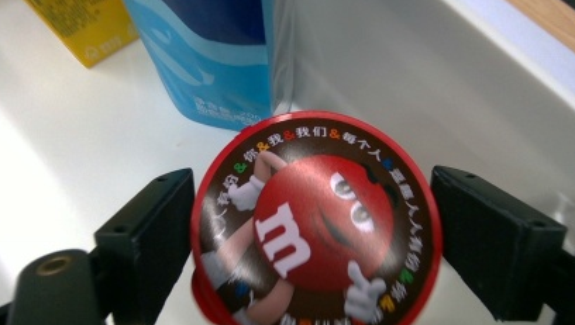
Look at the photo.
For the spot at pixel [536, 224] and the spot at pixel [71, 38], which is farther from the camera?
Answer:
The spot at pixel [71, 38]
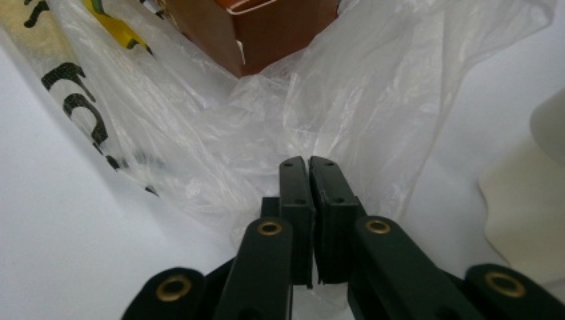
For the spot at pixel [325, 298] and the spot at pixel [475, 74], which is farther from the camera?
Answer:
The spot at pixel [475, 74]
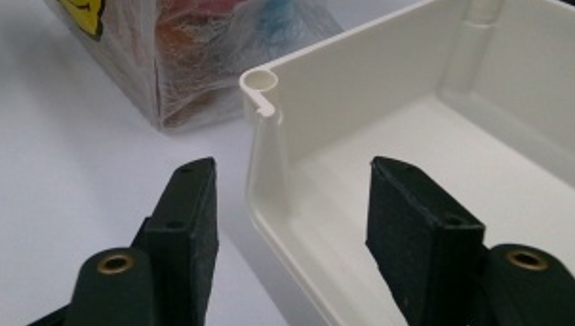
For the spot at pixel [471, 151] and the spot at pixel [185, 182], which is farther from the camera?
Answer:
The spot at pixel [471, 151]
